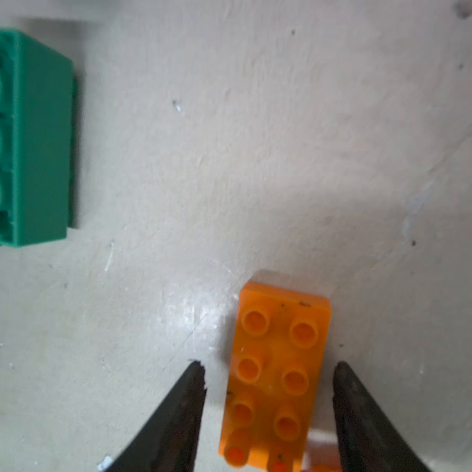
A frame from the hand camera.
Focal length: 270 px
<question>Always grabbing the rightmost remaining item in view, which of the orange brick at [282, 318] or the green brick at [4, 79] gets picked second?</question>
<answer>the green brick</answer>
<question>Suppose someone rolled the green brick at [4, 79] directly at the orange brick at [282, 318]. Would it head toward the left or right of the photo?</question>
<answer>right</answer>
